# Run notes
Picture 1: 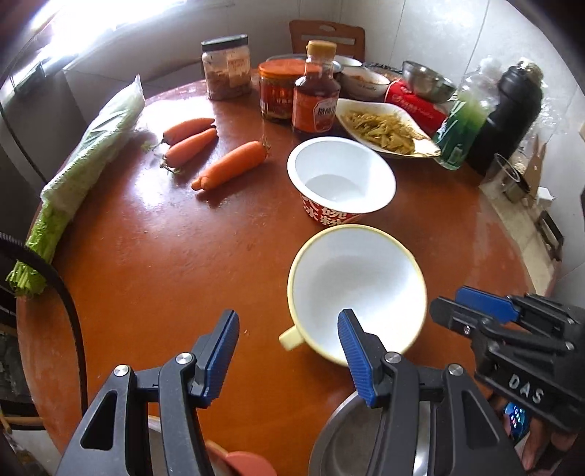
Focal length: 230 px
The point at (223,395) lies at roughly 160mm from the camera.
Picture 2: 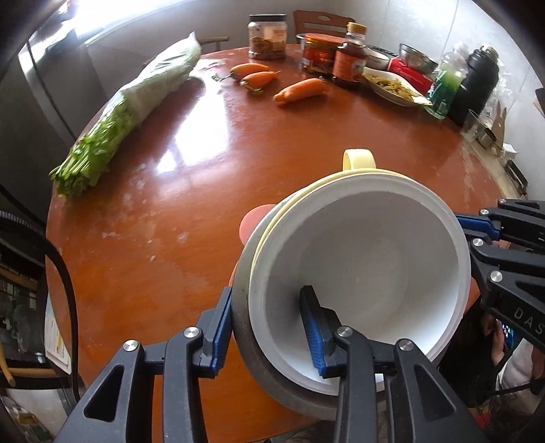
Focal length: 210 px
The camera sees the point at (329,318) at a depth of 87mm.
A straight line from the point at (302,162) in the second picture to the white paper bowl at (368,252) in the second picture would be 153mm long.
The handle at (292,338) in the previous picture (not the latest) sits 150mm from the camera.
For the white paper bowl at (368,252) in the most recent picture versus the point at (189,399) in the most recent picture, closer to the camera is the point at (189,399) in the most recent picture.
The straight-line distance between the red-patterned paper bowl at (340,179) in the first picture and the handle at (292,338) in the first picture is 195mm.
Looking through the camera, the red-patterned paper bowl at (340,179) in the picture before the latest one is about 258mm away.
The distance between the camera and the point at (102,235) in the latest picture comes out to 184mm.
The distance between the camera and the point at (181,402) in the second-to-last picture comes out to 52mm.
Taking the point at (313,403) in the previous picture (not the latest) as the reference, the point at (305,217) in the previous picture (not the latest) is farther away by 79mm.
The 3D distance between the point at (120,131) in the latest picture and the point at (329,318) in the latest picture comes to 336mm.
